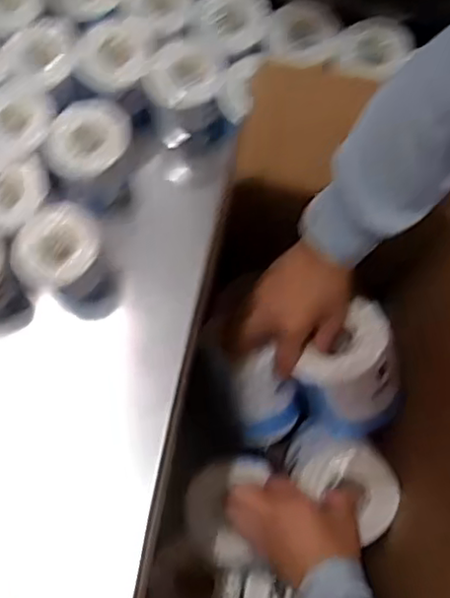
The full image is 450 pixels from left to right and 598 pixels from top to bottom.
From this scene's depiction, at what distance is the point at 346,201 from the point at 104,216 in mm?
489

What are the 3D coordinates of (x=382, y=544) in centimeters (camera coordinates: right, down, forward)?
(14.1, 22.0, 58.4)

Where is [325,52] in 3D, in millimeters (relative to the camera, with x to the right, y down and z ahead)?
(132, -324, 871)

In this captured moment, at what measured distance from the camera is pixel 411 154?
1.522 feet

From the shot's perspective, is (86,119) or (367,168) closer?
(367,168)

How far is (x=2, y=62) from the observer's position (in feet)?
2.748

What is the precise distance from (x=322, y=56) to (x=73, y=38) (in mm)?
327

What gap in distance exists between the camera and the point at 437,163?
0.463 m

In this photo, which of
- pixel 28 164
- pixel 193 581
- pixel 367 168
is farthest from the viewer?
pixel 28 164

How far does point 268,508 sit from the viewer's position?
52.7 cm

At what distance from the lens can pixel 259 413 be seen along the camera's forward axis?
25.25 inches

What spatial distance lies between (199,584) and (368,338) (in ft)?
1.040

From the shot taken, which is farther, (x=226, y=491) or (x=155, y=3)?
(x=155, y=3)

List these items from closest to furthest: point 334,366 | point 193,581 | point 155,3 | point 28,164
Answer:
point 334,366, point 193,581, point 28,164, point 155,3

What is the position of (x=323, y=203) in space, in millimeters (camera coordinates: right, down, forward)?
(80, -78, 536)

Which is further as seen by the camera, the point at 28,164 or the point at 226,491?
the point at 28,164

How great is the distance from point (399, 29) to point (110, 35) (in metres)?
0.373

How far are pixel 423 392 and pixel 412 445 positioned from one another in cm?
5.4

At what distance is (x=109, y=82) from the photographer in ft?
2.801

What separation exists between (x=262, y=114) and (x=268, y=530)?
1.111 ft

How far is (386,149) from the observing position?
47.0cm

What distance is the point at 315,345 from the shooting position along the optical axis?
1.958 ft

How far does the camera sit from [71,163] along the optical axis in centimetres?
81.0
